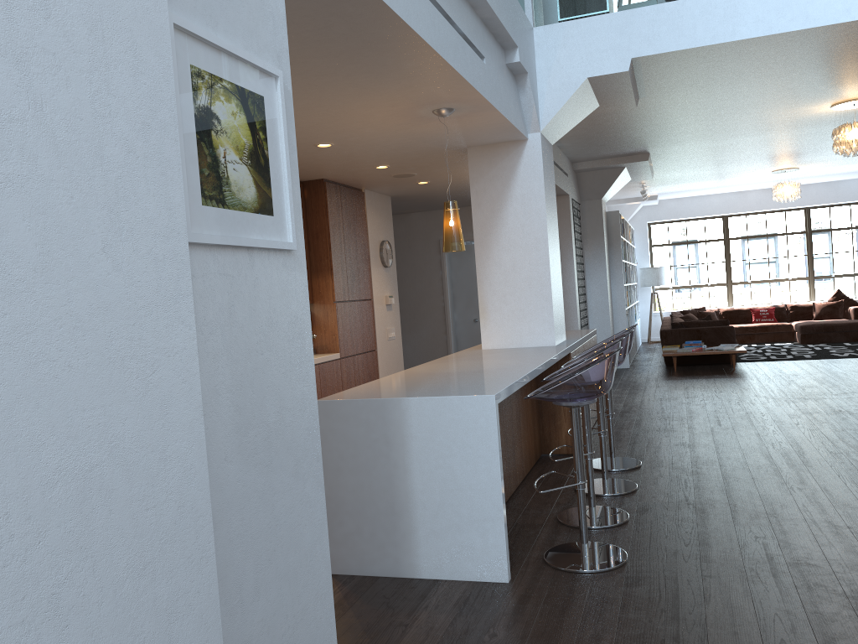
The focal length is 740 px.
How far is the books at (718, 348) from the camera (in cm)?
1048.0
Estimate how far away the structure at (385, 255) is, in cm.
822.8
